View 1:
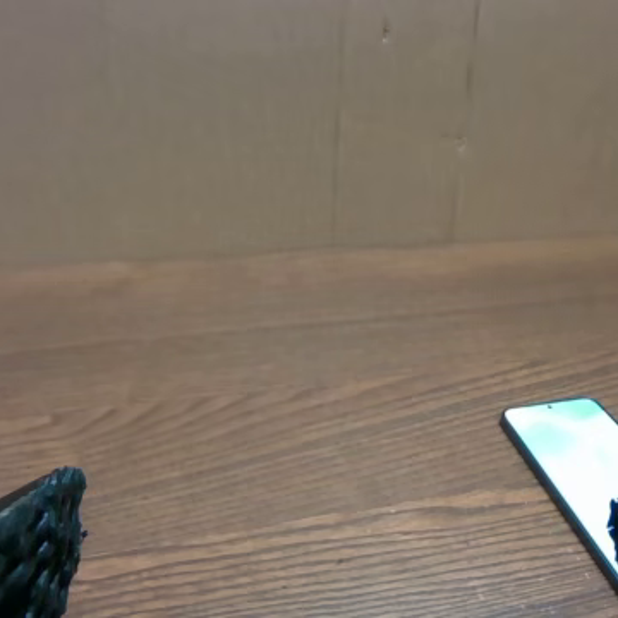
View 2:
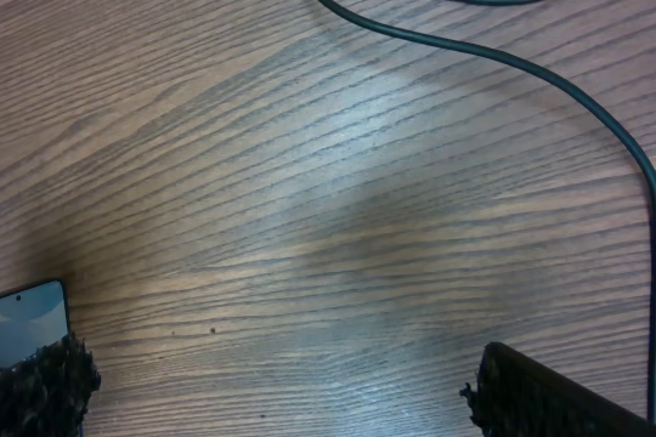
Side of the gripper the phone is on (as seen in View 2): left
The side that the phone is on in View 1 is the right.
